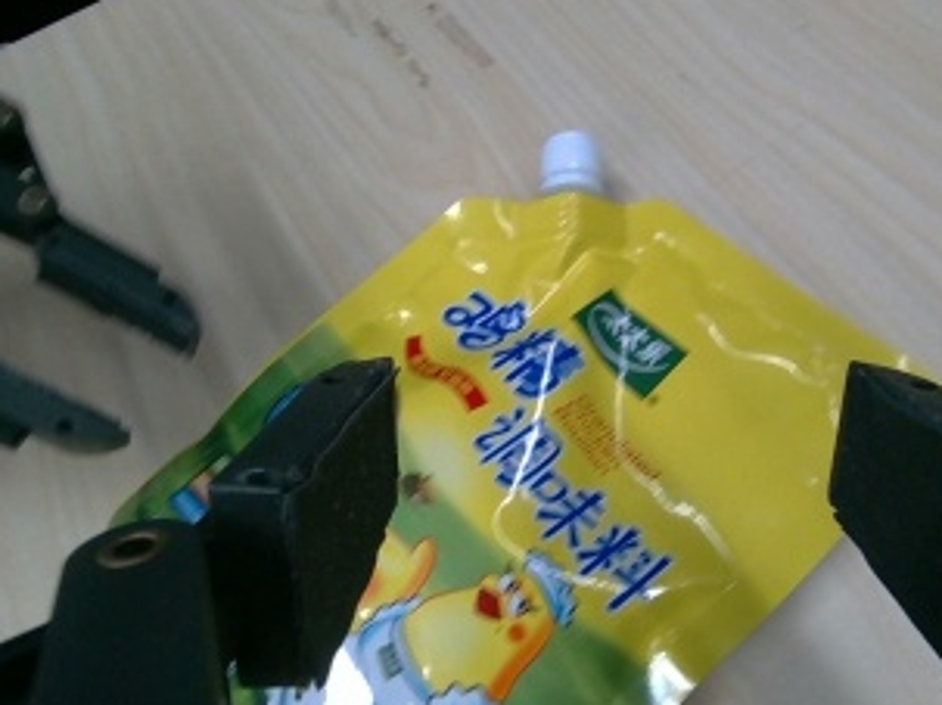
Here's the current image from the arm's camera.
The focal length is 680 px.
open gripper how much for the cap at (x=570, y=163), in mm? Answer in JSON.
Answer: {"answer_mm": 19}
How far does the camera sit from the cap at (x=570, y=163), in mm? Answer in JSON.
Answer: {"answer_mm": 216}
